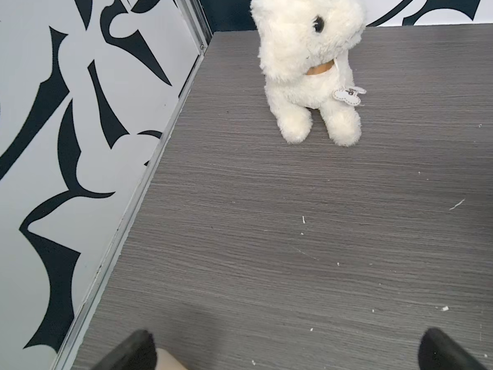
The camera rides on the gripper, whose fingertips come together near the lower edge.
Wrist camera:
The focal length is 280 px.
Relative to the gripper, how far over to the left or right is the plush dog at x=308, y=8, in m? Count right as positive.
0.025
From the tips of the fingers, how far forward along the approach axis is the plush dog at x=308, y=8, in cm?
23.4
